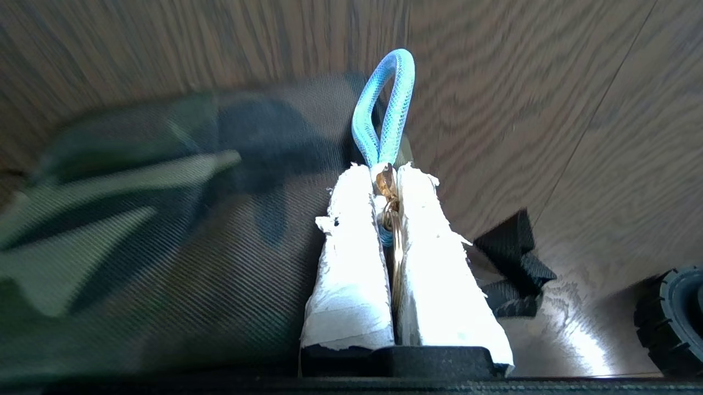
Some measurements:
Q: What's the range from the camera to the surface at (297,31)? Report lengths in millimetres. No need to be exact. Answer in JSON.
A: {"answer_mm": 182}
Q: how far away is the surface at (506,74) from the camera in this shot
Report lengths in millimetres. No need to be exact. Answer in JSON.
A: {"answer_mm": 201}
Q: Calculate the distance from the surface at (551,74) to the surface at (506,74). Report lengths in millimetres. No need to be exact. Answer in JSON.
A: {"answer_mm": 27}
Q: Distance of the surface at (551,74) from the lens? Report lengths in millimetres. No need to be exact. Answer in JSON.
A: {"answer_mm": 202}
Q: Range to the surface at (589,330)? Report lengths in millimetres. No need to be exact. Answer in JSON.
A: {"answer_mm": 454}
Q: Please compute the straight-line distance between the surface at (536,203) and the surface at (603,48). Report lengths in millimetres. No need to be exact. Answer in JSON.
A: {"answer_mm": 123}
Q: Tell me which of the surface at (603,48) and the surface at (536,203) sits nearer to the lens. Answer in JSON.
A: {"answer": "surface at (603,48)"}
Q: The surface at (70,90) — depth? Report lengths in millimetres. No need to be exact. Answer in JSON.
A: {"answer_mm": 203}
